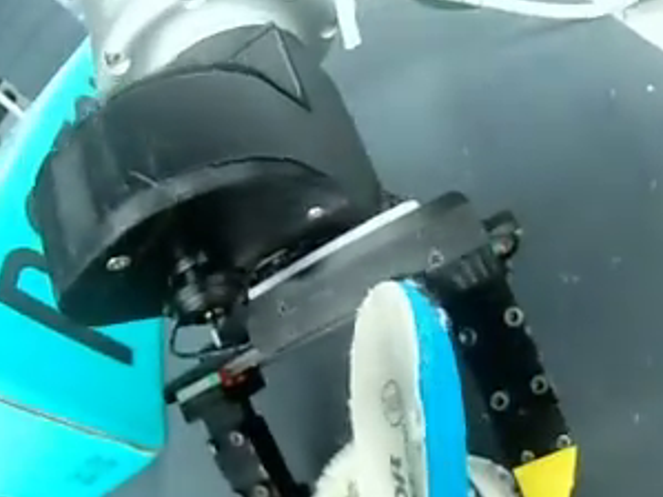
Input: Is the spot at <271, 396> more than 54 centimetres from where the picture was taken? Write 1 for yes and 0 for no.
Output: 0
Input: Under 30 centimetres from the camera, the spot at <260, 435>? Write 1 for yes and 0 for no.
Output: 1
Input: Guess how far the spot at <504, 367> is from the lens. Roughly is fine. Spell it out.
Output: twelve centimetres
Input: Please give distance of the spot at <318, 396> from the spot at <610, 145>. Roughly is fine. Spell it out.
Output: nineteen centimetres
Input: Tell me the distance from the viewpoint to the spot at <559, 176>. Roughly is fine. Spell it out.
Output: twenty centimetres
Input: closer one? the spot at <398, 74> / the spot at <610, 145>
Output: the spot at <610, 145>
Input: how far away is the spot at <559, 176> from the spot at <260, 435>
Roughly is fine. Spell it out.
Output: seventeen centimetres
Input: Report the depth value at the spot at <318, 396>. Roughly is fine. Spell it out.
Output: twenty-one centimetres
